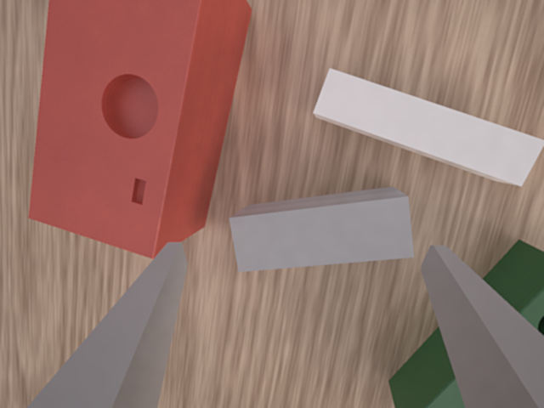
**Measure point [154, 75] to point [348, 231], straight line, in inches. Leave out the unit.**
4

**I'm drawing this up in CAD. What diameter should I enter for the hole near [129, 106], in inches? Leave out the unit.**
1

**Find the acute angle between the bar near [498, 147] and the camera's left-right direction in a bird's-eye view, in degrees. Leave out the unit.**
20

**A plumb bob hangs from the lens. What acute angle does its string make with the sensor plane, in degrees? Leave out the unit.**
76

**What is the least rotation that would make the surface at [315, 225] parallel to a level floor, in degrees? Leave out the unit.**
0

